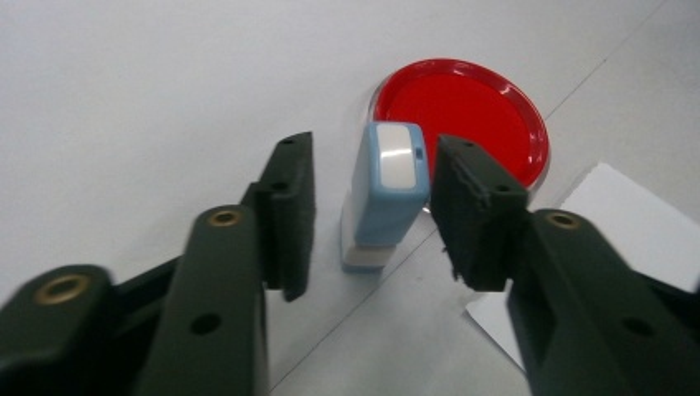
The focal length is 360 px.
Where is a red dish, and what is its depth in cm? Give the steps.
Position in the image: (443, 94)
Endpoints: (373, 110), (546, 128)
Span in the image = √((546 − 373)² + (128 − 110)²) = 174 px
Actual span ≈ 7.6 cm
Distance = focal length × actual span / span in the image = 360 × 7.6 / 174 = 15.7 cm
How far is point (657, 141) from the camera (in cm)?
18.1
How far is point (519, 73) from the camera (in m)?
0.192
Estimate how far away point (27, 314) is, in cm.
4.8
